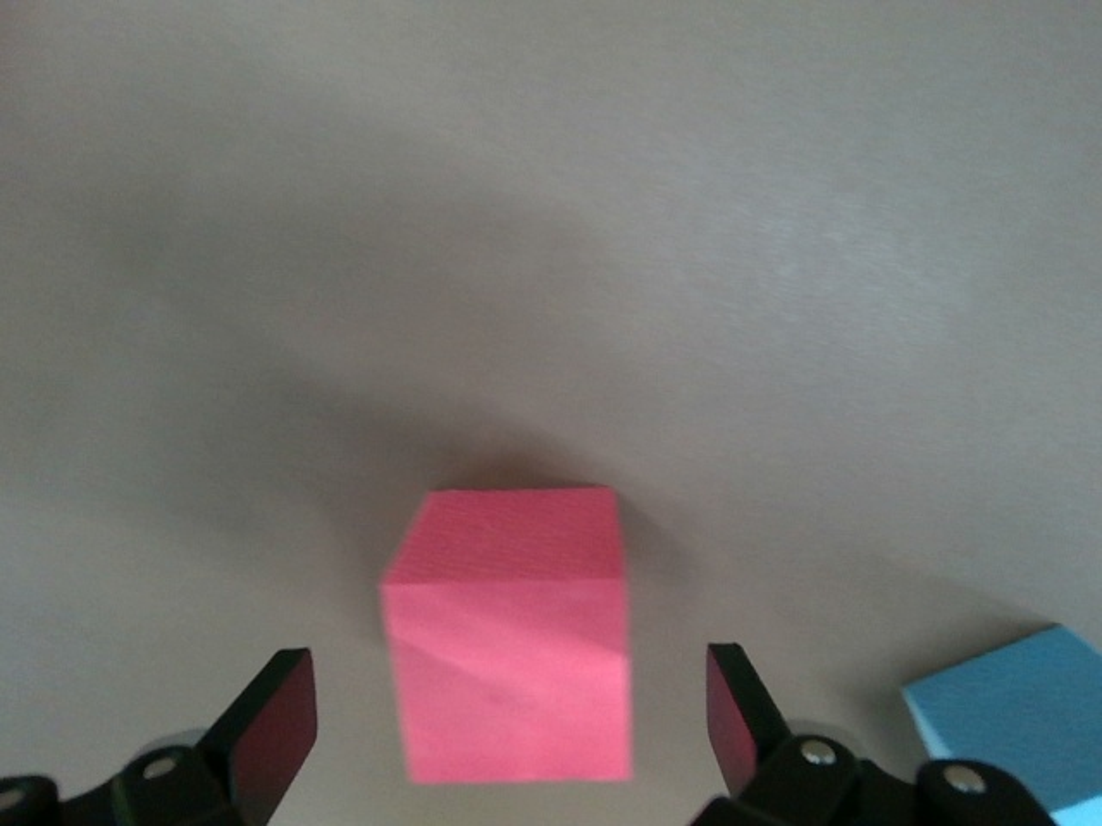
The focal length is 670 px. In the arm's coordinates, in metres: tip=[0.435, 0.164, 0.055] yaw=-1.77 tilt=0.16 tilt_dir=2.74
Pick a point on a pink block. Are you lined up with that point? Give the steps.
Pink block: pixel (503, 585)
Where the gripper would land: (512, 650)
Offset right in the picture ≈ -0.001 m
Offset up in the picture ≈ 0.017 m
Picture right, in the arm's axes = (cos(yaw), sin(yaw)) = (cos(-1.77), sin(-1.77)) = (-0.198, -0.980)
Picture up, in the arm's axes = (-sin(yaw), cos(yaw)) = (0.980, -0.198)
Move = offset right × picture right + offset up × picture up = -0.001 × (-0.198, -0.980) + 0.017 × (0.980, -0.198) = (0.017, -0.002) m
Target = tip + move = (0.435, 0.164) + (0.017, -0.002) = (0.452, 0.162) m
Distance to move = √(0.017² + (-0.002)²) = 0.017 m
Lined up (within 0.02 m)? 0.017 < 0.02, so yes
